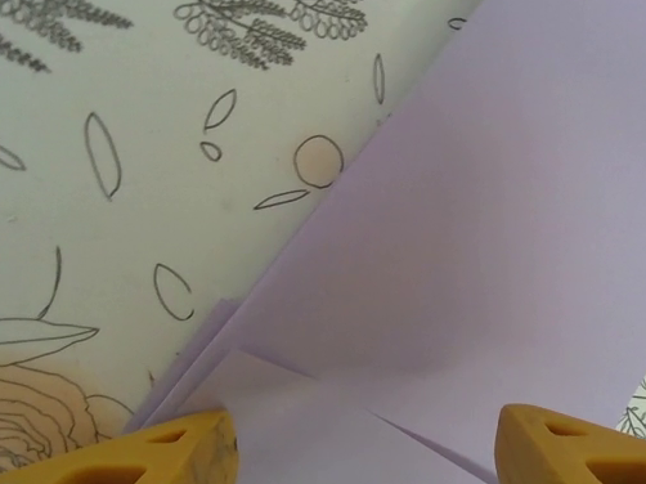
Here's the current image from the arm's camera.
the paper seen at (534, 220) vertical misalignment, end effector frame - 2.9 cm up
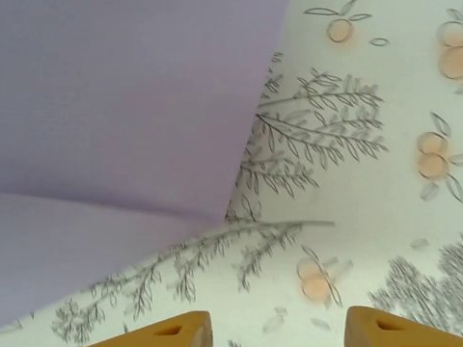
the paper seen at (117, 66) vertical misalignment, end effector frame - 5.2 cm up
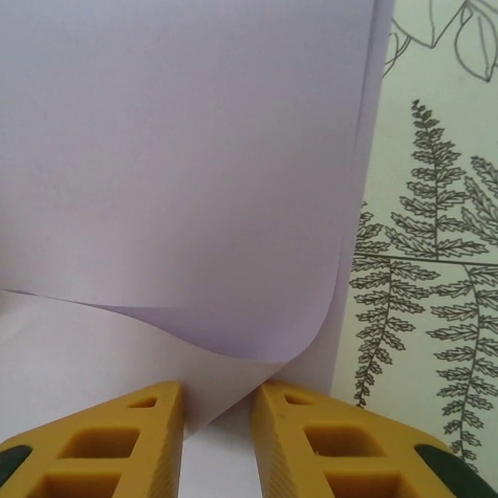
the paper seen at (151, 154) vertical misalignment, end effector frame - 5.1 cm up
